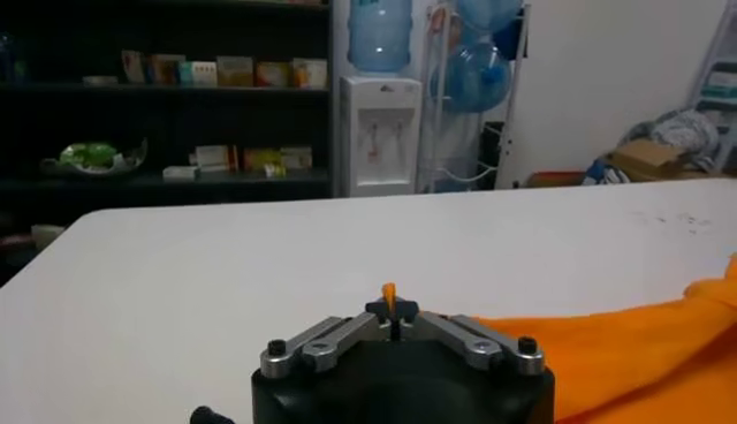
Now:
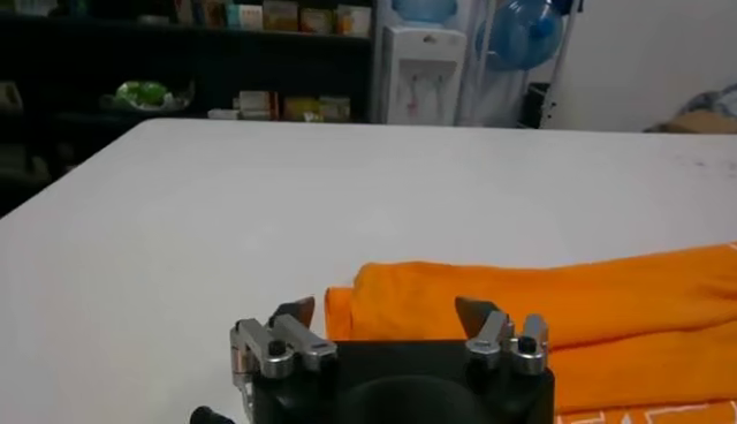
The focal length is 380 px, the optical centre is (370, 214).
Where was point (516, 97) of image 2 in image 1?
[473, 136]
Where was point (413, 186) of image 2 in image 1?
[385, 279]
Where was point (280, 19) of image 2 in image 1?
[235, 73]
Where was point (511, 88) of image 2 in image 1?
[468, 127]
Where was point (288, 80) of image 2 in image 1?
[246, 132]
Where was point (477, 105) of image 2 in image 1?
[437, 145]
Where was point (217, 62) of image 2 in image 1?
[170, 119]
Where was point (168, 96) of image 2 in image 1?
[118, 157]
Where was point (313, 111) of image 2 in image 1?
[274, 162]
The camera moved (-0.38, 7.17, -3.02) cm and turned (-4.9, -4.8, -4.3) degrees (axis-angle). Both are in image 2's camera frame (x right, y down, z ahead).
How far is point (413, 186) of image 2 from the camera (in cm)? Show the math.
Match in image 1: (385, 279)
Lens distortion: small
With the camera's turn undone = (385, 279) rotated by (4.9, 4.8, 4.3) degrees = (413, 248)
Shift in y = 248 − 186 = 62 px
Pixels from centre = 248 − 214 = 34 px
Depth = (focal length × move down − pixels from centre × move ahead) / shift = (380 × 7.17 − 34 × (-3.02)) / 62 = (2724.6 − (-102.68)) / 62 = 2827.28 / 62 = 45.6 cm
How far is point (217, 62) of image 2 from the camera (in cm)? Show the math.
Match in image 1: (170, 119)
Lens distortion: small
With the camera's turn undone = (170, 119) rotated by (4.9, 4.8, 4.3) degrees = (213, 75)
Shift in y = 75 − 62 = 13 px
Pixels from centre = 75 − 214 = -139 px
Depth = (focal length × move down − pixels from centre × move ahead) / shift = (380 × 7.17 − (-139) × (-3.02)) / 13 = (2724.6 − 419.78) / 13 = 2304.82 / 13 = 177.3 cm
